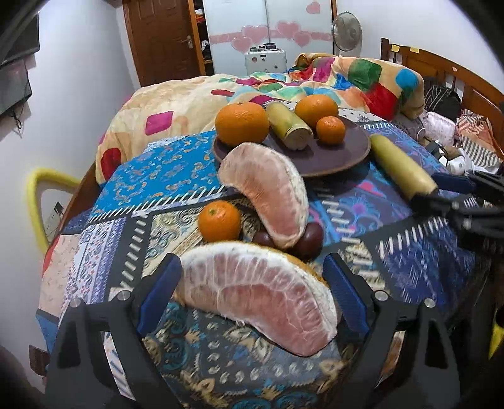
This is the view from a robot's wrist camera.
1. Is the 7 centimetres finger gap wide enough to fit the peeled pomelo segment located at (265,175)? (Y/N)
Y
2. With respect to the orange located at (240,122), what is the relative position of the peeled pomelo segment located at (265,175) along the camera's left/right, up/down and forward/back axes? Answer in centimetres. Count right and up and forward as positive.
+2.2, -6.8, -6.0
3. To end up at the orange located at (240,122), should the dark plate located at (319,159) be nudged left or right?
left
